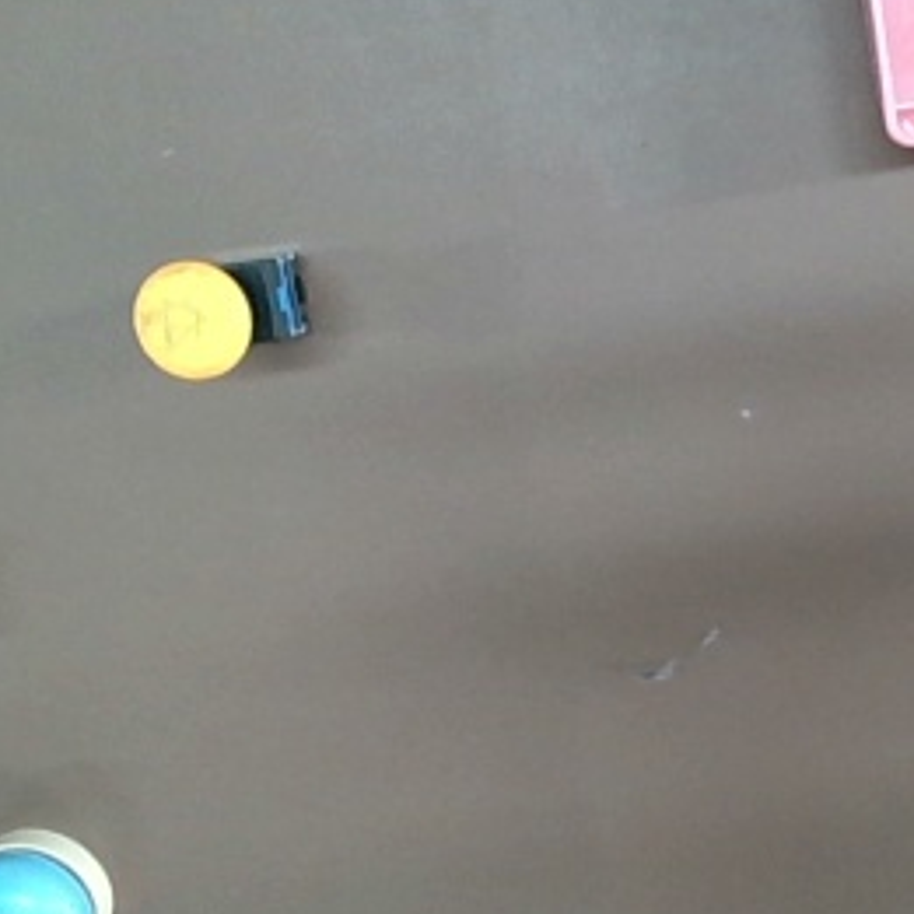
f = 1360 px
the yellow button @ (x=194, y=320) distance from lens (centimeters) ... 44.7
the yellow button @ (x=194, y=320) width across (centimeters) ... 3.8
